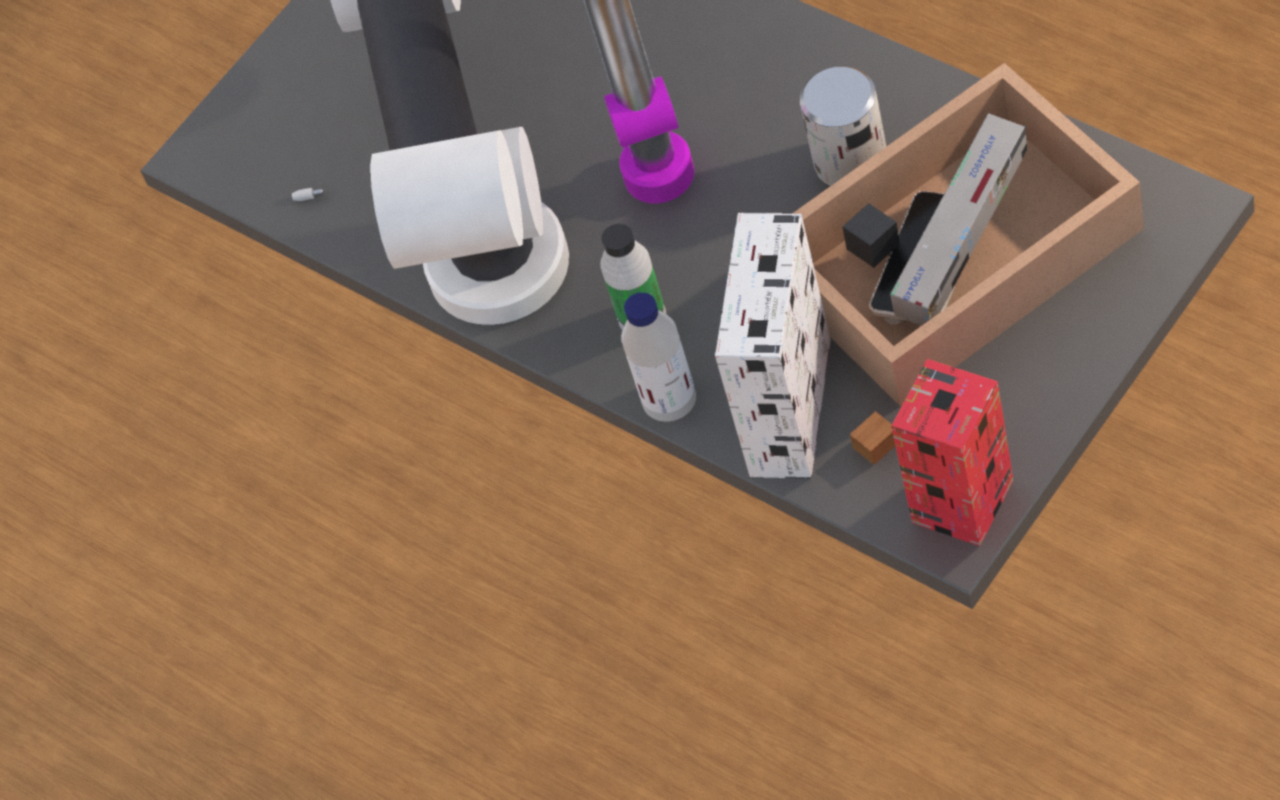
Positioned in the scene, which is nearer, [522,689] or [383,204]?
[383,204]

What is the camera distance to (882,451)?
3.082 meters

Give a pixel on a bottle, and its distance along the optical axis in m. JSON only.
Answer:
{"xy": [657, 360], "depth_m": 3.070}

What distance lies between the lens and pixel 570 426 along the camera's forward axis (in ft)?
14.079

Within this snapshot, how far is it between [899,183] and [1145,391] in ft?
3.395

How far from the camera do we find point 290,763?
13.420ft

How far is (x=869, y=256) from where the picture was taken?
316.1 cm

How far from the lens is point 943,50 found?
4.521 m

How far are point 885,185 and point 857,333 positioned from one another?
0.193 m

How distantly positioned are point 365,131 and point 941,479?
80.7cm

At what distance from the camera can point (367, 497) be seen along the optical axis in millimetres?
4287

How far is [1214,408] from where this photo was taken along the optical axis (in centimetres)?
413.2

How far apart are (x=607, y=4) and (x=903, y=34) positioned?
1.489 metres

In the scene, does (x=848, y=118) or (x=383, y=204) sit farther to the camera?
(x=848, y=118)

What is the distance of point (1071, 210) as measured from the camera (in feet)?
10.504

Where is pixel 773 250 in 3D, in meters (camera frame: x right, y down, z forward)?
(0.121, -0.135, 2.986)

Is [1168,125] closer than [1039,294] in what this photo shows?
No

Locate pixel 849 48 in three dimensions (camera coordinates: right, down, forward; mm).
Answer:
(213, -358, 3365)

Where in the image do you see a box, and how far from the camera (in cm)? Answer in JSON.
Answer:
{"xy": [953, 451], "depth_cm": 289.2}
